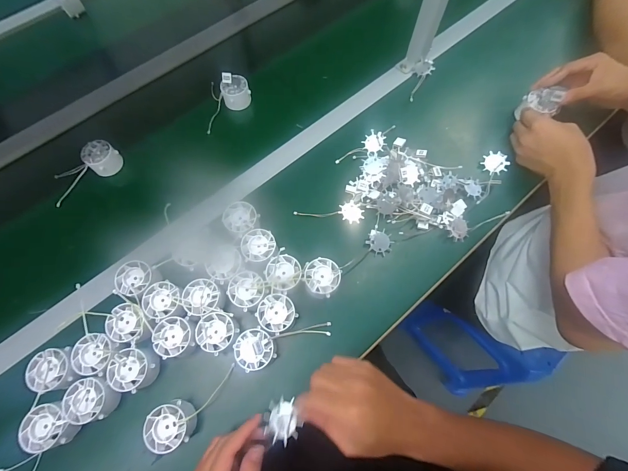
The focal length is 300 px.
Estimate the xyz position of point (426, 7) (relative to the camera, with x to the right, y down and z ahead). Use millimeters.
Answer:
(184, -373, 504)

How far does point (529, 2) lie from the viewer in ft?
2.17

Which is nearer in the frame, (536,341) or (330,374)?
(330,374)

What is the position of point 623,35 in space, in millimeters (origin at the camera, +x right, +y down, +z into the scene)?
(556, -360, 568)

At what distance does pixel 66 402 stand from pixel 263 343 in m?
0.24

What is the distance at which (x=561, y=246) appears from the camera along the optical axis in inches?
16.90

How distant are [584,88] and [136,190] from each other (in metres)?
0.80

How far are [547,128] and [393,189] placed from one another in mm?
244

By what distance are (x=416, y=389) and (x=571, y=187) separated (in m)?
0.75

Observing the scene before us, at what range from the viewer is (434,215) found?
467mm

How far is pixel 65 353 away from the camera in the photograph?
1.209 ft

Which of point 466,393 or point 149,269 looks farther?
point 466,393

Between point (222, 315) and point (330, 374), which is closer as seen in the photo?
point (330, 374)

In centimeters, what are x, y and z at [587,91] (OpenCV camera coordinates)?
(43.9, -23.1, 50.4)

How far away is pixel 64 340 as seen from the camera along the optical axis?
41.4 centimetres

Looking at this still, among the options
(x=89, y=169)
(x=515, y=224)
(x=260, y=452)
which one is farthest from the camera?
(x=515, y=224)

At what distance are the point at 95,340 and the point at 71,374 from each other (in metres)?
0.05

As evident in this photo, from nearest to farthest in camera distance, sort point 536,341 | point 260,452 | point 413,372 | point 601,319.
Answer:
point 260,452 < point 601,319 < point 536,341 < point 413,372

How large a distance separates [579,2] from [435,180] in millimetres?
584

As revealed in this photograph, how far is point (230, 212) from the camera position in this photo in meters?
0.44

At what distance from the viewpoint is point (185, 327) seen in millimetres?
381

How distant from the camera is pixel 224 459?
0.932 ft

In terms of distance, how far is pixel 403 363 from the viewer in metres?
0.96
